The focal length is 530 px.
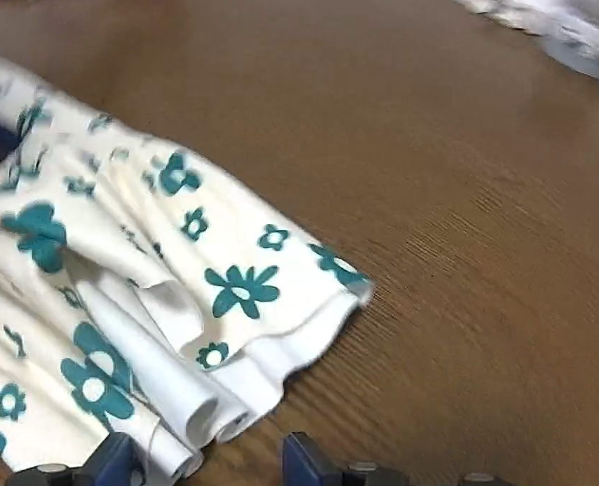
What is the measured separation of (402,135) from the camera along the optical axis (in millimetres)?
321

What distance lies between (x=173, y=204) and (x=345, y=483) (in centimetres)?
17.5

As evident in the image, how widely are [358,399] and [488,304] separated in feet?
0.275

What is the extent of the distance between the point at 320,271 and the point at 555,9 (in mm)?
446

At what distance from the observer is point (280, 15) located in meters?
0.436

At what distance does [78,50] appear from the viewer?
1.194 ft

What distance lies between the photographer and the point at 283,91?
0.341m

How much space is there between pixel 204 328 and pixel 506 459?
0.425 ft

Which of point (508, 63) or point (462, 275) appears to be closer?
point (462, 275)

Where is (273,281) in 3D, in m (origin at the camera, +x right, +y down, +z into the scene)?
(-0.010, 0.016, 0.218)

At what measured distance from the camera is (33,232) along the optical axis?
0.184 metres

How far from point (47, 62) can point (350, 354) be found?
305 mm

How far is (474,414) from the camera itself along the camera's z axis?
197mm

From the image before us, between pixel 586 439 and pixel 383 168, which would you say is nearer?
pixel 586 439

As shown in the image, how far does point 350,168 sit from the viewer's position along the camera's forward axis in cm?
29.2

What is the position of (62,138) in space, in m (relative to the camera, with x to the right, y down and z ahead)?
(-0.126, -0.060, 0.266)

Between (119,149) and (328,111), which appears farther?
(328,111)

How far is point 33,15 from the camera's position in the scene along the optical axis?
0.416m

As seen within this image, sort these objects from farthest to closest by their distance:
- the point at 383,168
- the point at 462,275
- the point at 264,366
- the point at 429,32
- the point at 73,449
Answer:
the point at 429,32, the point at 383,168, the point at 462,275, the point at 264,366, the point at 73,449

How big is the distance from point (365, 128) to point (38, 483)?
11.17 inches

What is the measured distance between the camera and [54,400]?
0.563 ft

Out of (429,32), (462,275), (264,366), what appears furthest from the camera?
(429,32)

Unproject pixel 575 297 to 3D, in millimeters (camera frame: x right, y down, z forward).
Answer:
(145, 23, 250)
